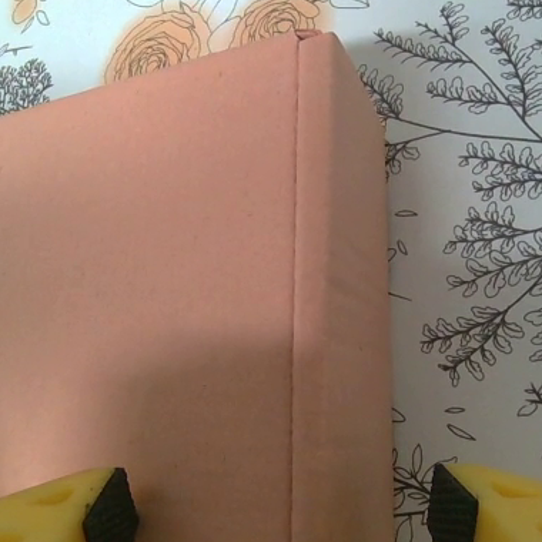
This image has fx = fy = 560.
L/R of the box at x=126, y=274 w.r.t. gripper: left
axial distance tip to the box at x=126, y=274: 2.8 centimetres
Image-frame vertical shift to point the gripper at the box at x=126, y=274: up
